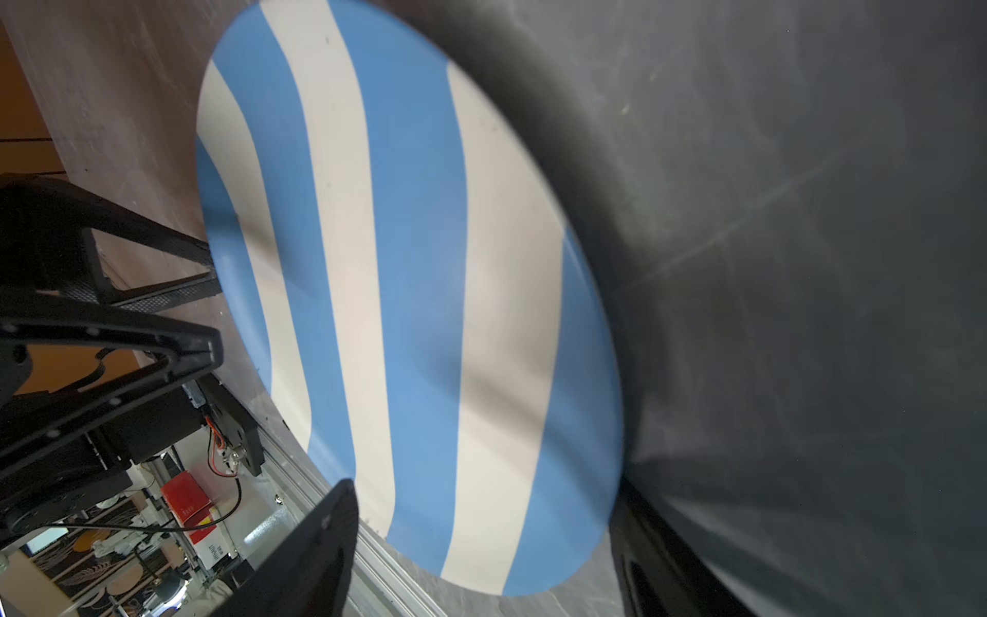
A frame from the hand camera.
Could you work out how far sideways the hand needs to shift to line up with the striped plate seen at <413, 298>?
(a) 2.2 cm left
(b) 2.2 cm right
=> (a)
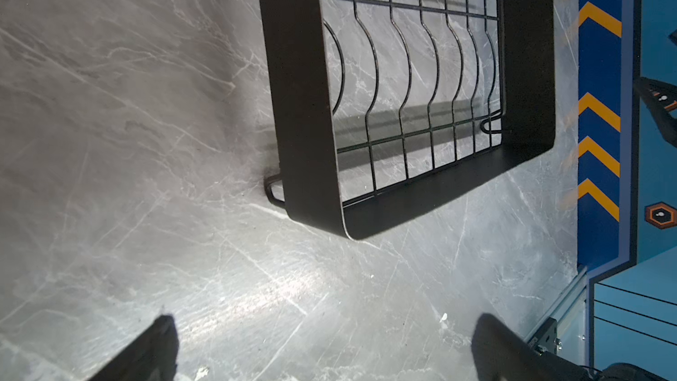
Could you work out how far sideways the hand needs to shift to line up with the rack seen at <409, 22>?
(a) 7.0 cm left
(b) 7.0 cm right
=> (b)
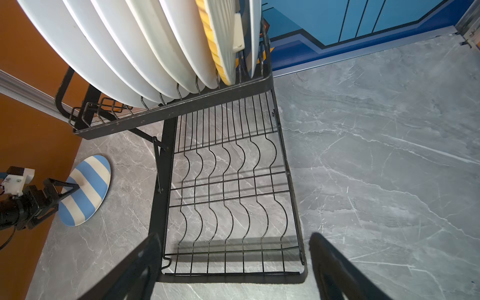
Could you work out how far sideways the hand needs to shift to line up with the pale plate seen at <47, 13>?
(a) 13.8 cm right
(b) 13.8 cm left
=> (b)
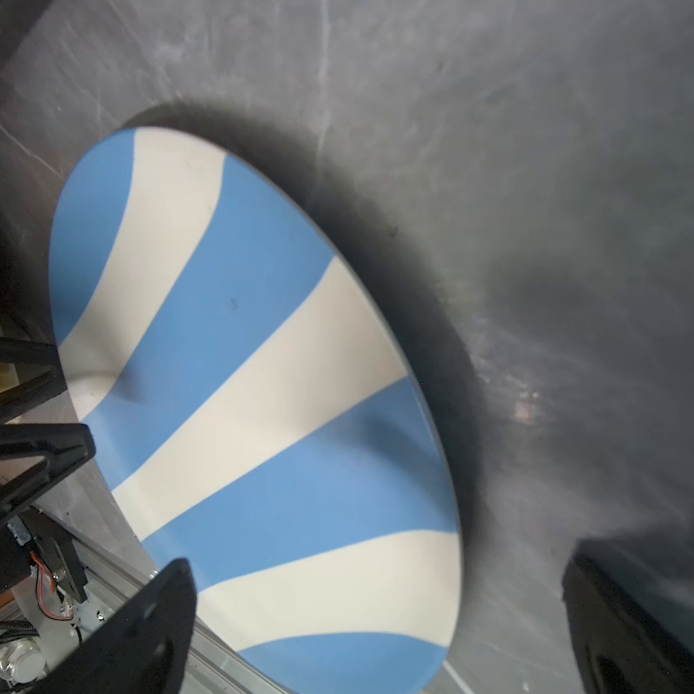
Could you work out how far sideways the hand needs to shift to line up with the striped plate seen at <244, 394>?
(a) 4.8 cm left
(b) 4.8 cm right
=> (a)
